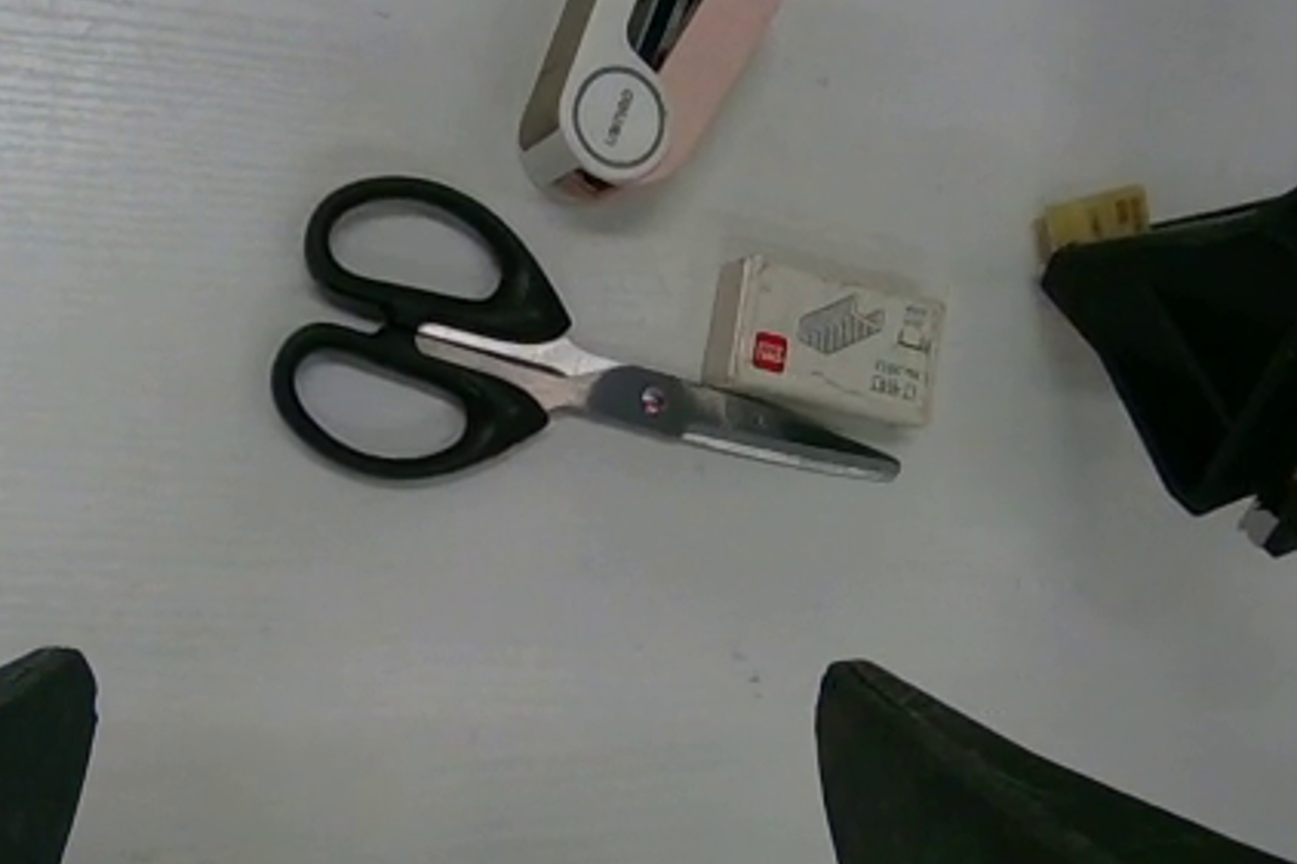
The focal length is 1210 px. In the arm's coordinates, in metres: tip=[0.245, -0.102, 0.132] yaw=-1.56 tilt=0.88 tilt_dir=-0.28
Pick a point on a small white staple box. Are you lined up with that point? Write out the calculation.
Small white staple box: at (800, 339)
Where the gripper would land if lowered vertically: (291, 595)
Offset right in the image ≈ 0.115 m
Offset up in the image ≈ 0.058 m
Image right, in the arm's axes = (cos(yaw), sin(yaw)) = (cos(-1.56), sin(-1.56)) = (0.011, -1.000)
Image up, in the arm's axes = (-sin(yaw), cos(yaw)) = (1.000, 0.011)
Move = offset right * image right + offset up * image up = 0.115 * (0.011, -1.000) + 0.058 * (1.000, 0.011) = (0.059, -0.114) m
New position = tip + move = (0.245, -0.102) + (0.059, -0.114) = (0.304, -0.216) m
Length of the move = sqrt(0.059^2 + (-0.114)^2) = 0.128 m
Lined up (within 0.02 m)? 0.128 >= 0.02, so no
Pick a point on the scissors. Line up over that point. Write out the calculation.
Scissors: at (499, 355)
Where the gripper would land if lowered vertically: (291, 595)
Offset right in the image ≈ 0.046 m
Offset up in the image ≈ 0.053 m
Image right, in the arm's axes = (cos(yaw), sin(yaw)) = (cos(-1.56), sin(-1.56)) = (0.011, -1.000)
Image up, in the arm's axes = (-sin(yaw), cos(yaw)) = (1.000, 0.011)
Move = offset right * image right + offset up * image up = 0.046 * (0.011, -1.000) + 0.053 * (1.000, 0.011) = (0.054, -0.045) m
New position = tip + move = (0.245, -0.102) + (0.054, -0.045) = (0.299, -0.147) m
Length of the move = sqrt(0.054^2 + (-0.045)^2) = 0.070 m
Lined up to begin with (within 0.02 m)? 0.070 >= 0.02, so no
